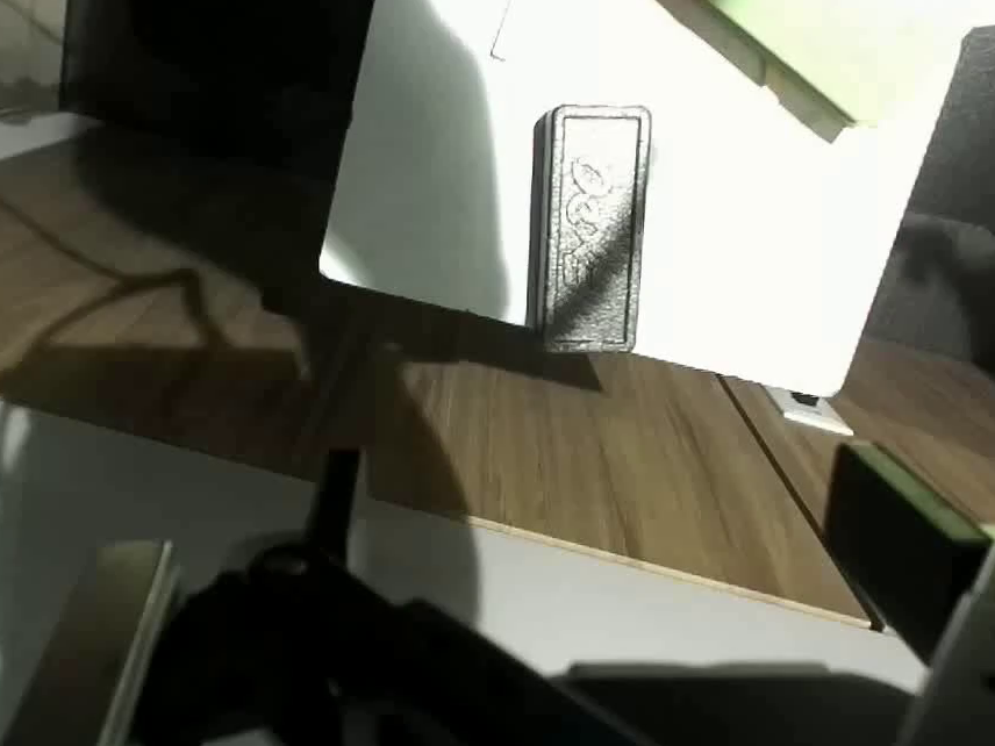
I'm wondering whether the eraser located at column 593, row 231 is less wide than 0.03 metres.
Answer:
No
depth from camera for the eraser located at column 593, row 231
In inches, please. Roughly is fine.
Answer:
It's about 18 inches away.
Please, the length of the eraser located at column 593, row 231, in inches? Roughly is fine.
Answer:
Best guess, 5 inches.
